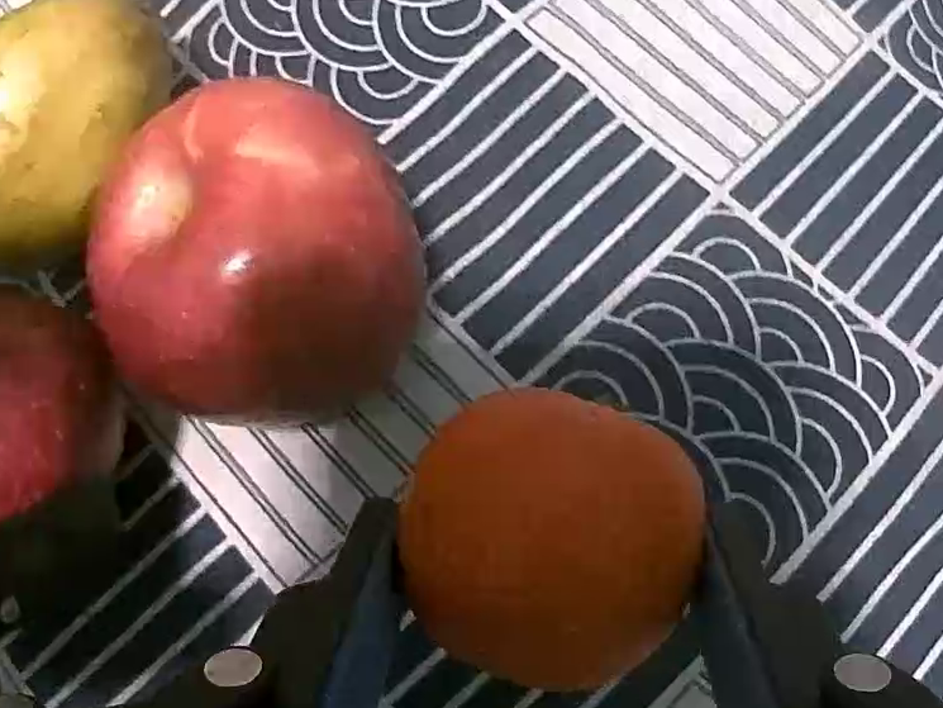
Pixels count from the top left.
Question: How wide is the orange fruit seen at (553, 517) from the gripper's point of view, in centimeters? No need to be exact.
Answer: Around 4 centimeters.

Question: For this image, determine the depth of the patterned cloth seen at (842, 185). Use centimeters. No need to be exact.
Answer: Around 19 centimeters.

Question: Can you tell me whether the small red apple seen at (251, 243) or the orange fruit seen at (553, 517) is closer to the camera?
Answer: The orange fruit.

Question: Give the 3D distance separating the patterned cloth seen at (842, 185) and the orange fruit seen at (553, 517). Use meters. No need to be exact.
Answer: Around 0.14 meters.

